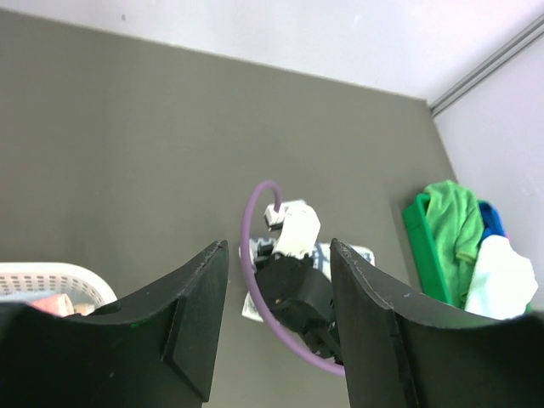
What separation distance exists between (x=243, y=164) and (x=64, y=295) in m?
0.36

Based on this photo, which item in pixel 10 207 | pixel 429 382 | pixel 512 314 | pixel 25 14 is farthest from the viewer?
pixel 512 314

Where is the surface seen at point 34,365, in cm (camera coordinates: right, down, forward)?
(-2.8, 1.9, 3.8)

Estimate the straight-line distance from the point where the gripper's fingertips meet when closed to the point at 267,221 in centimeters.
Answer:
25.7

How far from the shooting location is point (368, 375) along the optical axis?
0.280ft

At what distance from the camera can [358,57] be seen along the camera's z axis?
0.78 meters

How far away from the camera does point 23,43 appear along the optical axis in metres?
0.53

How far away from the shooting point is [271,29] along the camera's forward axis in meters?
0.67

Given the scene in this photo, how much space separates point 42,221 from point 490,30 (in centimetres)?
97.0

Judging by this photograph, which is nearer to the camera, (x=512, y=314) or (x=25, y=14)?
(x=25, y=14)

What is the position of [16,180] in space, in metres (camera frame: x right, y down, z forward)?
(-0.358, -0.033, 0.452)

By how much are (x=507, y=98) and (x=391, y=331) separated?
989 mm

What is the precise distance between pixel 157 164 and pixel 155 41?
27.8cm

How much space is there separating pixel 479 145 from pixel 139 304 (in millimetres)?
1018

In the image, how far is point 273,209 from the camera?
0.41 metres

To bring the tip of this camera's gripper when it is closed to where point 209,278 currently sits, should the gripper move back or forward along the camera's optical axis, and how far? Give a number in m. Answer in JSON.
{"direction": "back", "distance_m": 0.040}

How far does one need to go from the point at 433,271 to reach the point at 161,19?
0.71m

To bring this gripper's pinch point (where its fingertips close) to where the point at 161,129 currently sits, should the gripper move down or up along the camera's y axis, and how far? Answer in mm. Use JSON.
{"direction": "up", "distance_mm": 150}

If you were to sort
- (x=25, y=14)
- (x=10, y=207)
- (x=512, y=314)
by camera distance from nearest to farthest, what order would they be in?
(x=10, y=207)
(x=25, y=14)
(x=512, y=314)

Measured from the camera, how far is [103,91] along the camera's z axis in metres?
0.56

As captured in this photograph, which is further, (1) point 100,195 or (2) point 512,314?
(2) point 512,314

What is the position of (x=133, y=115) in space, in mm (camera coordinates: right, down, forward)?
(-245, -153, 564)

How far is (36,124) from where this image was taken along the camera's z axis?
0.49 m

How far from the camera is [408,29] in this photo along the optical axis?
0.72 meters

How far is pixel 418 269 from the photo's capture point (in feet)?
2.25

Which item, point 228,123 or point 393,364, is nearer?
point 393,364

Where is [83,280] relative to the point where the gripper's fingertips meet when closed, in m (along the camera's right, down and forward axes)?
(-0.216, 0.065, 0.217)
